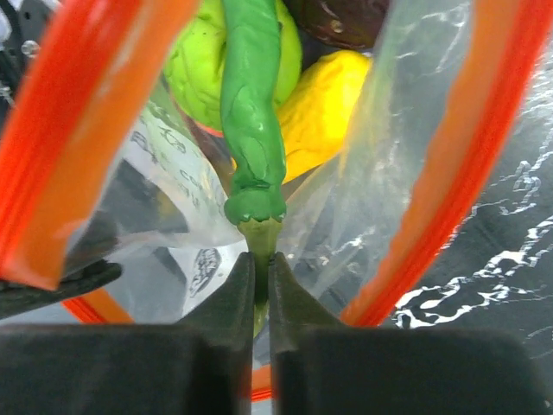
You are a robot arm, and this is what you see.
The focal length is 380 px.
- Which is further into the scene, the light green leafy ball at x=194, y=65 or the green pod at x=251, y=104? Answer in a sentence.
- The light green leafy ball is farther.
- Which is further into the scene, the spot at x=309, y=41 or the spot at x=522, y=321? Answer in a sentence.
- The spot at x=522, y=321 is farther.
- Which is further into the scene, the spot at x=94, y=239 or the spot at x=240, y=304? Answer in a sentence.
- The spot at x=240, y=304 is farther.
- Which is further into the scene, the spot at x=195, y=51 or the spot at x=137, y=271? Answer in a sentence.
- The spot at x=137, y=271 is farther.
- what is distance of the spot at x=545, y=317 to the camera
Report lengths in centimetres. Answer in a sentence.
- It's roughly 28.5 centimeters from the lens.
